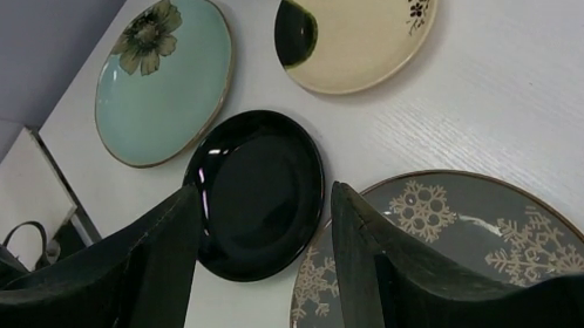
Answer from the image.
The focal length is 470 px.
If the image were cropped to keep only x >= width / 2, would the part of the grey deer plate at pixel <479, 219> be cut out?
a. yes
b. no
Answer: b
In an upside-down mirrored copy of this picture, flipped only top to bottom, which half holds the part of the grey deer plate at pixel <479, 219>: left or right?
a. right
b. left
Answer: a
